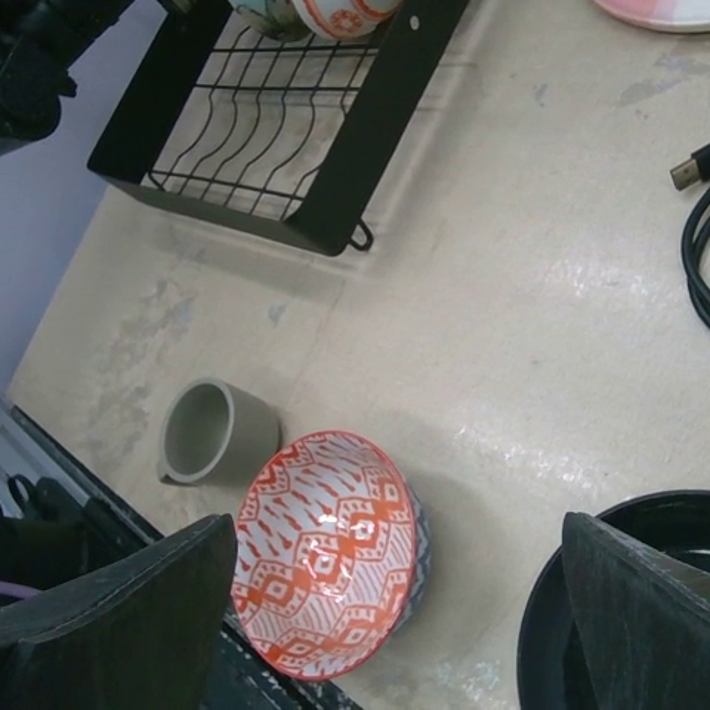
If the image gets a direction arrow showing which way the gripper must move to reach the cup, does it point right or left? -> Left.
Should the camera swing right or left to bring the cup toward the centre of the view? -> Left.
